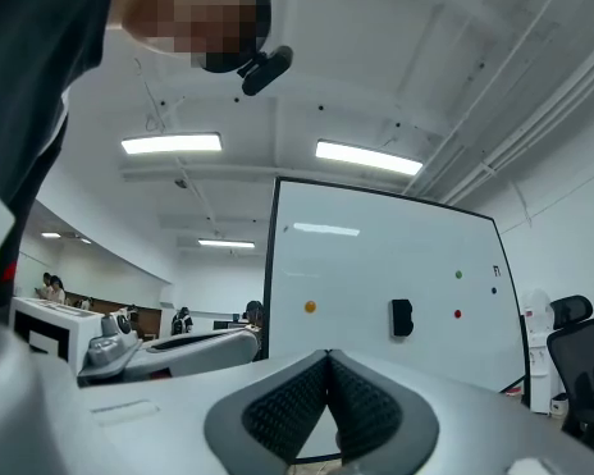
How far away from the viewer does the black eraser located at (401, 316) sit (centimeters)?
~49.8 cm

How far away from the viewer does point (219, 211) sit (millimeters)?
~4594 mm

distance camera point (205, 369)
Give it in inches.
~4.9 in

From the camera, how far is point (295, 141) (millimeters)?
~2976 mm

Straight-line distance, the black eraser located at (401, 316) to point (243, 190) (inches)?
~153.5 in

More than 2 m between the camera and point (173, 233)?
yep

